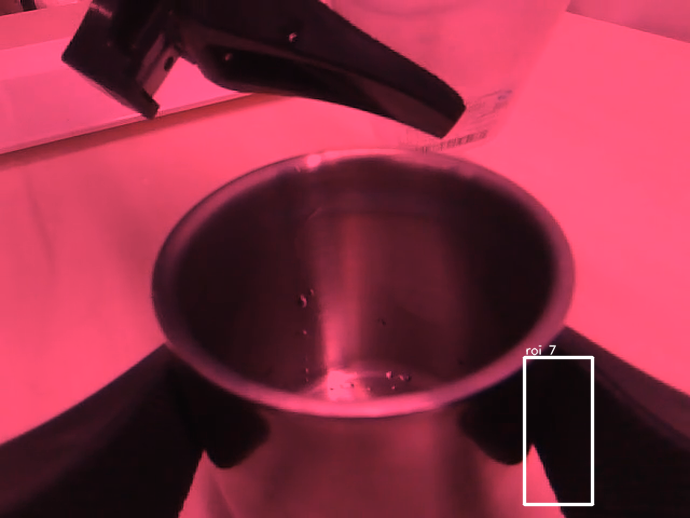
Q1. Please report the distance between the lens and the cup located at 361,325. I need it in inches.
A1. 6.0 inches

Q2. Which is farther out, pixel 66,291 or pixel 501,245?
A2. Pixel 66,291

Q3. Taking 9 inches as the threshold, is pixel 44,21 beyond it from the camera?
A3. Yes

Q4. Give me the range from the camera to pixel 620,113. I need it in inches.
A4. 12.6 inches

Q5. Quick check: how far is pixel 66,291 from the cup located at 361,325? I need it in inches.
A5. 5.1 inches

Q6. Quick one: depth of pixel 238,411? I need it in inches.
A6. 3.0 inches

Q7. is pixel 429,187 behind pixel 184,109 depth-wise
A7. No

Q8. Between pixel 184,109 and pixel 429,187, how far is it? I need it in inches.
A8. 10.0 inches

